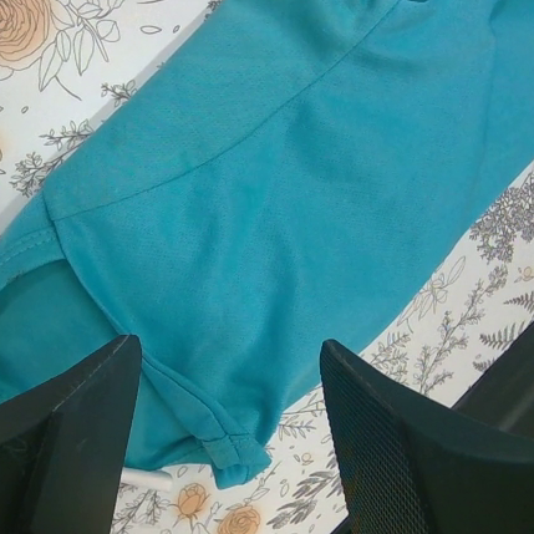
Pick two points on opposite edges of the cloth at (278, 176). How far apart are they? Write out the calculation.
True size ≈ 15.6 cm
Edges: (160, 71), (411, 294)
Size in pixels = √((411 − 160)² + (294 − 71)²) = 336 px
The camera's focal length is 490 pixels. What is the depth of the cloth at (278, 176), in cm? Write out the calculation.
Distance = focal length × true size / size in pixels = 490 × 15.6 / 336 = 22.8 cm
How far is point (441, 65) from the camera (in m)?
0.22
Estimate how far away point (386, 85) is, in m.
0.22
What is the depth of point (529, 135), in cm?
28.8
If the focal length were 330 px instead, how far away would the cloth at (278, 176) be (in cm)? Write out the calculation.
Distance = focal length × true size / size in pixels = 330 × 15.6 / 336 = 15.3 cm
